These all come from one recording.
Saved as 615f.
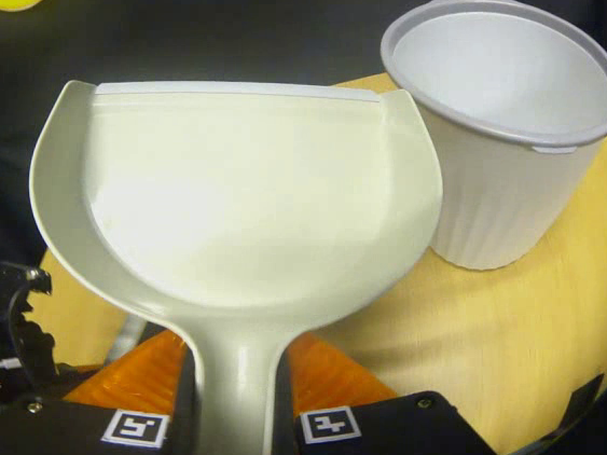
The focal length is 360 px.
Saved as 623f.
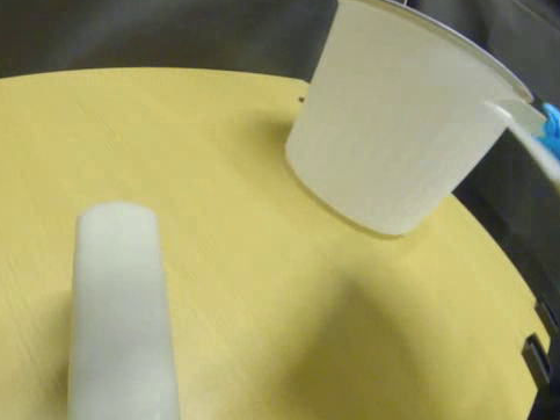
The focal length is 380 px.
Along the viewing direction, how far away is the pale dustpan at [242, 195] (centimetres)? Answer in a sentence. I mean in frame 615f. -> From where the picture was taken, the pale dustpan at [242, 195] is about 16.1 cm away.
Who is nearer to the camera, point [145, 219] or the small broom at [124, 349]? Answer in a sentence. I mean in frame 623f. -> Of the small broom at [124, 349] and point [145, 219], the one nearer the lens is the small broom at [124, 349].
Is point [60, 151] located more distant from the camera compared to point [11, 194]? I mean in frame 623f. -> Yes.
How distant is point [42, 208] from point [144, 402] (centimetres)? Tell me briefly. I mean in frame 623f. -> The 3D distance between point [144, 402] and point [42, 208] comes to 20.6 cm.
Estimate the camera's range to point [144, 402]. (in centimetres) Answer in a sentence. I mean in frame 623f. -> Relative to the camera, point [144, 402] sits at a depth of 8.9 cm.
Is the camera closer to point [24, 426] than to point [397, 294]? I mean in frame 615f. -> Yes.
